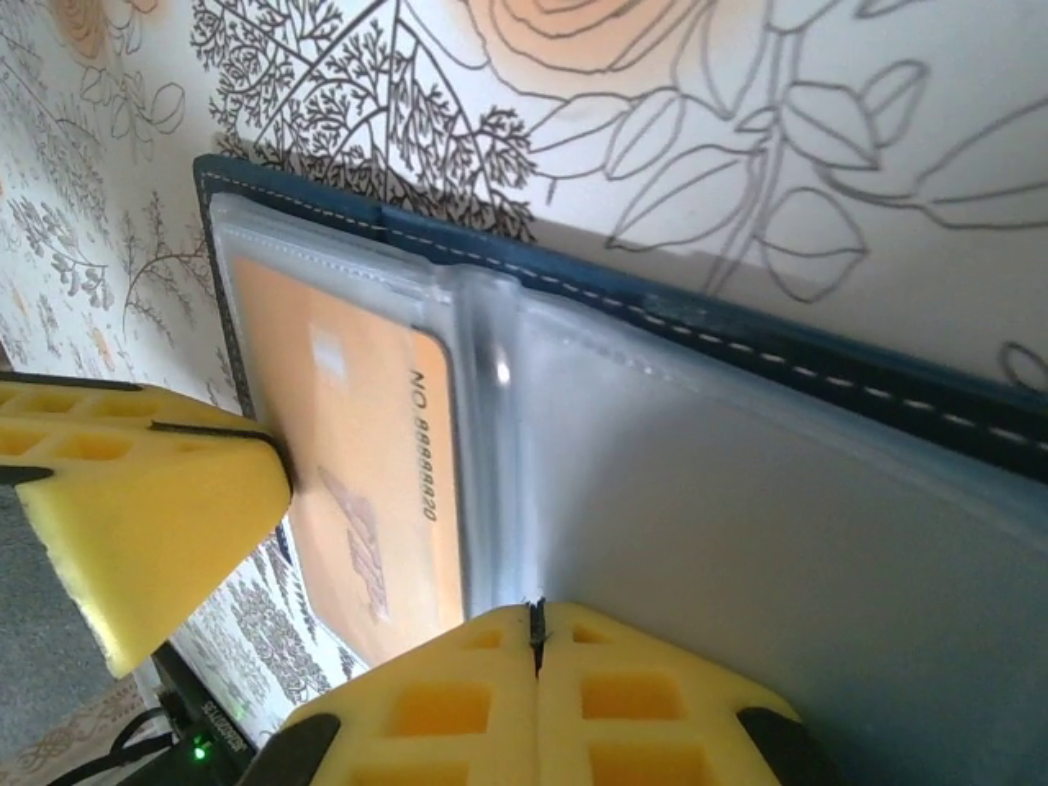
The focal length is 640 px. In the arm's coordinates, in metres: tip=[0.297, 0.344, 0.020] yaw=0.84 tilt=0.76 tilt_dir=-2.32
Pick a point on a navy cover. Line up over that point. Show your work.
Navy cover: at (852, 385)
Spot straight below the gripper: (571, 608)
Gap right in the picture ≈ 0.033 m
Gap up in the picture ≈ 0.048 m
Picture right, in the arm's axes = (cos(yaw), sin(yaw)) = (cos(0.84), sin(0.84)) = (0.667, 0.745)
Picture up, in the arm's axes = (-sin(yaw), cos(yaw)) = (-0.745, 0.667)
Move = gap right · picture right + gap up · picture up = 0.033 · (0.667, 0.745) + 0.048 · (-0.745, 0.667) = (-0.014, 0.057) m
Goal = tip + move = (0.297, 0.344) + (-0.014, 0.057) = (0.283, 0.401) m
Distance to move = √((-0.014)² + 0.057²) = 0.059 m
Lined up to begin with (within 0.02 m)? 0.059 ≥ 0.02, so no
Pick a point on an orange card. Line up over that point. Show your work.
Orange card: at (336, 475)
Spot straight below the gripper: (571, 608)
Gap right in the picture ≈ -0.044 m
Gap up in the picture ≈ 0.012 m
Picture right, in the arm's axes = (cos(yaw), sin(yaw)) = (cos(0.84), sin(0.84)) = (0.667, 0.745)
Picture up, in the arm's axes = (-sin(yaw), cos(yaw)) = (-0.745, 0.667)
Move = gap right · picture right + gap up · picture up = -0.044 · (0.667, 0.745) + 0.012 · (-0.745, 0.667) = (-0.038, -0.025) m
Goal = tip + move = (0.297, 0.344) + (-0.038, -0.025) = (0.259, 0.319) m
Distance to move = √((-0.038)² + (-0.025)²) = 0.045 m
Lined up to begin with (within 0.02 m)? 0.045 ≥ 0.02, so no
